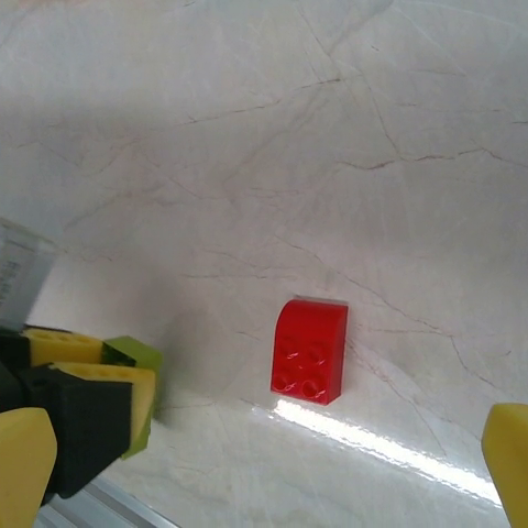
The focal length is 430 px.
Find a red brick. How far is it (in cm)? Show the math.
Pixel: (310, 351)
Opposite edges: (304, 400), (313, 300)
Size in pixels = √((313 - 304)² + (400 - 300)²) = 100 px
Real size ≈ 5.1 cm
Depth = focal length × real size / size in pixels = 430 × 5.1 / 100 = 21.9 cm
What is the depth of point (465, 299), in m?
0.196
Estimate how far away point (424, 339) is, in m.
0.204
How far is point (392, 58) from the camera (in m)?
0.216
